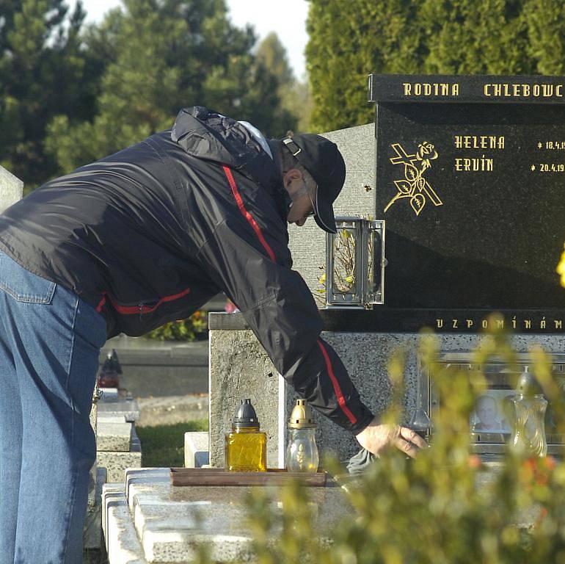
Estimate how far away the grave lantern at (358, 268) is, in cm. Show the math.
Edge pixels: (354, 216), (354, 307)
Physical size ≈ 36.8 cm
Apparent size = 307 − 216 = 91 px
Focal length ≈ 2000 px
Distance = focal length × physical size / apparent size = 2000 × 36.8 / 91 = 808.8 cm
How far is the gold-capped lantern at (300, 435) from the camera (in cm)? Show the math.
Edge pixels: (302, 399), (302, 472)
Physical size ≈ 23.1 cm
Apparent size = 472 − 399 = 73 px
Distance = focal length × physical size / apparent size = 2000 × 23.1 / 73 = 632.9 cm
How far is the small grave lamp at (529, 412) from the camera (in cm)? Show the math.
Edge pixels: (527, 368), (526, 449)
Physical size ≈ 30.0 cm
Apparent size = √((527 − 526)² + (449 − 368)²) = 81 px
Distance = focal length × physical size / apparent size = 2000 × 30.0 / 81 = 740.7 cm
